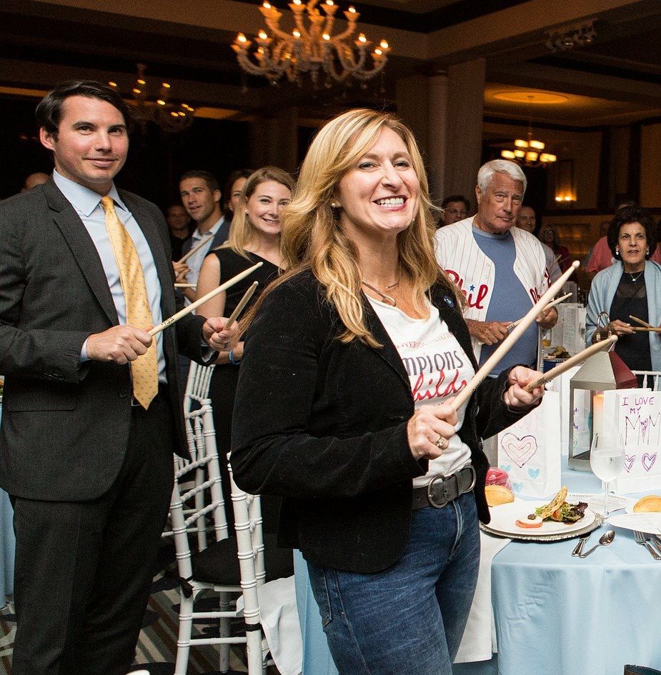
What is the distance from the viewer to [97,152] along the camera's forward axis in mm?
1971

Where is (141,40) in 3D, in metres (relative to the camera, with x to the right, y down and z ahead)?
(-2.28, -3.58, 9.73)

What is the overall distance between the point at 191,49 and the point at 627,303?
7.43 m

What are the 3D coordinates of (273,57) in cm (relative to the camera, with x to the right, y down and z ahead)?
(-52, -254, 734)

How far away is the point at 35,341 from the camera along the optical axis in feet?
5.93

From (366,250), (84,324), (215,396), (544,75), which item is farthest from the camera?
(544,75)

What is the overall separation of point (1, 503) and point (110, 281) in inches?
66.9

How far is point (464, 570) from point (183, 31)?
25.1 feet

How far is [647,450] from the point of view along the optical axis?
203cm

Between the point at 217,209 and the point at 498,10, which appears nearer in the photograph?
the point at 217,209

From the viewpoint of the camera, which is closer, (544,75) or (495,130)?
(544,75)

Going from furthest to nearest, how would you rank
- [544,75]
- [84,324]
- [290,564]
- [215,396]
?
1. [544,75]
2. [215,396]
3. [290,564]
4. [84,324]

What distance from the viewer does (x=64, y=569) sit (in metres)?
1.90

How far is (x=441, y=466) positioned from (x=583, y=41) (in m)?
6.76

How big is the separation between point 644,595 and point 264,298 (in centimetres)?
93

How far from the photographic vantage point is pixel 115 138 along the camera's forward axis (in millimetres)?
2008

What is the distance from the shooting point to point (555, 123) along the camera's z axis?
1576 cm

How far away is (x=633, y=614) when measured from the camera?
1561mm

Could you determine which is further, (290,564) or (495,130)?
(495,130)

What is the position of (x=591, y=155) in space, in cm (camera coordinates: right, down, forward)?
(517, -361, 1603)

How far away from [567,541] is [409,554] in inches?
19.5

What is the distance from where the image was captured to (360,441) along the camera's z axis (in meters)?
1.24

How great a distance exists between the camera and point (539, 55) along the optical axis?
8.87 meters
